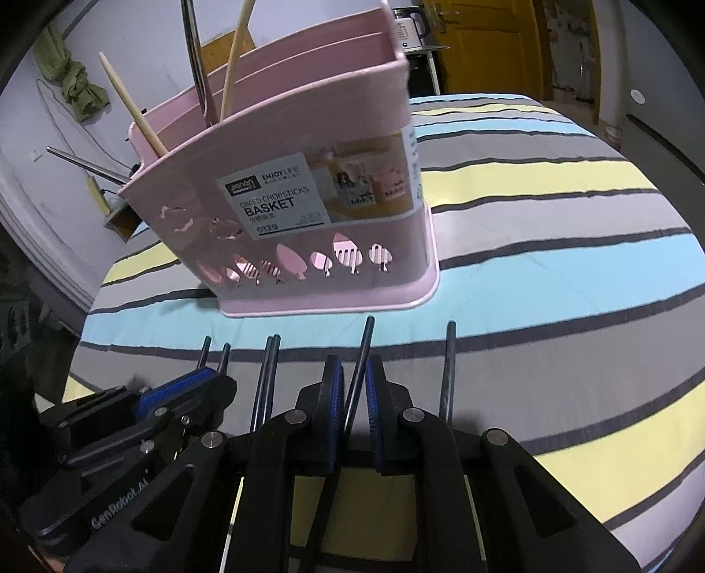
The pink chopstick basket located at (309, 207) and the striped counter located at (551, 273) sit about 12.6 cm from each other.
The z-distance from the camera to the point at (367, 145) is 7.3 cm.
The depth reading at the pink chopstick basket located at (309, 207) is 9.7 cm.
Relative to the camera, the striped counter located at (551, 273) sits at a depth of 11.5 cm.
